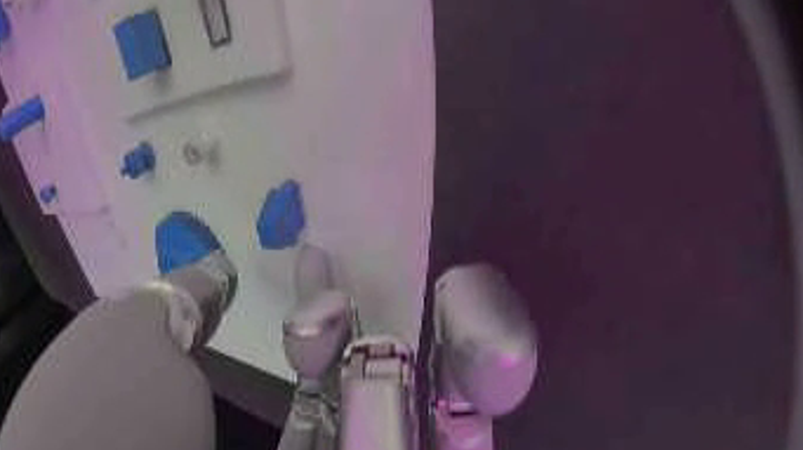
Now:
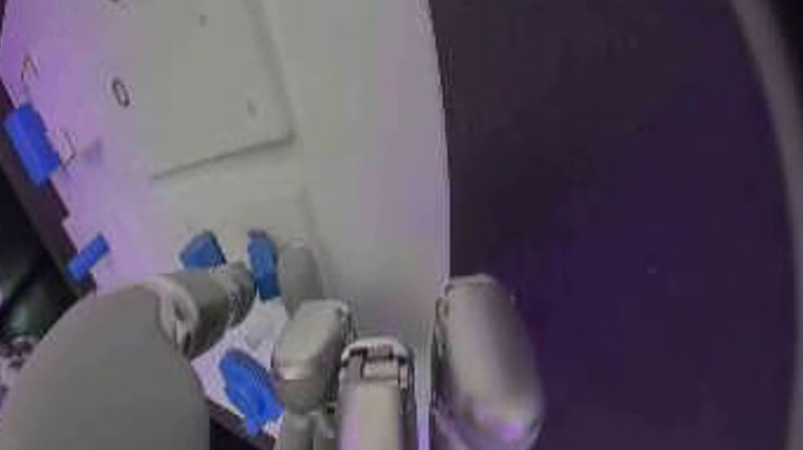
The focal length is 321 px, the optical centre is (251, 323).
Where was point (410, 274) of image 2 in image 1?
out of view
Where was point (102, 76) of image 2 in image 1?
out of view
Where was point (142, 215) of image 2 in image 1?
[81, 42]
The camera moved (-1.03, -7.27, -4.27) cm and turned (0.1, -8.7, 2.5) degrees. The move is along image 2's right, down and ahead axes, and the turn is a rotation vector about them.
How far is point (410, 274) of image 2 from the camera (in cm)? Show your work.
Same point in image 1: out of view, so can't triangulate
Depth: about 11.0 cm
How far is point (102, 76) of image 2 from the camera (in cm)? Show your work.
Same point in image 1: out of view, so can't triangulate
Depth: about 14.1 cm
